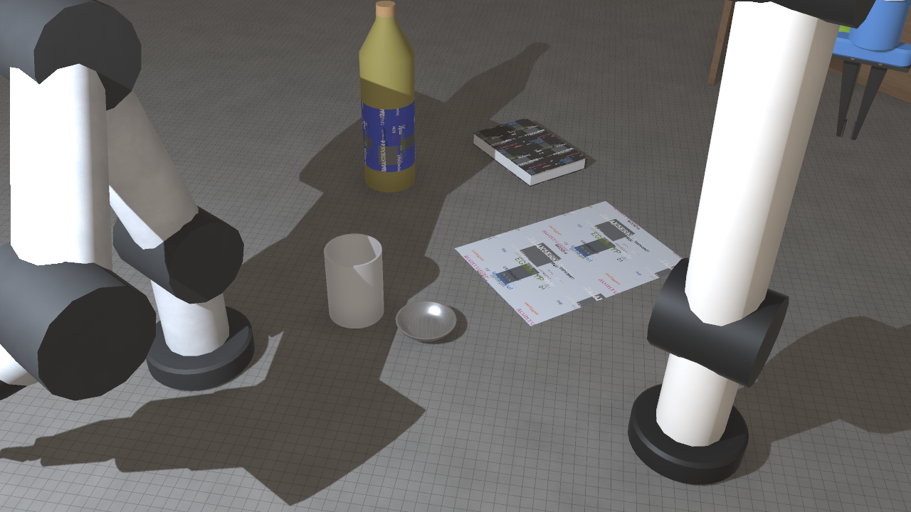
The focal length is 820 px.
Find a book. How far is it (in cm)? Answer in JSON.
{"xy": [529, 151], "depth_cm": 148.5}
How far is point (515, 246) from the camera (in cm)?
128.2
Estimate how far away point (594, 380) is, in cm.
104.5
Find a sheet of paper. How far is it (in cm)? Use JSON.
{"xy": [569, 261], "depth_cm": 125.3}
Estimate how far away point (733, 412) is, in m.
0.958
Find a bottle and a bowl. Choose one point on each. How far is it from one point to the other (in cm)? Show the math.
Bottle: pixel (388, 104), depth: about 130.8 cm
Bowl: pixel (425, 320), depth: about 112.7 cm
Offset in the image plane: about 33.7 cm
Depth offset = 130.8 - 112.7 = 18.1 cm
Distance = sqrt(offset in the image plane^2 + depth offset^2) = sqrt(33.7^2 + 18.1^2) = 38.3 cm
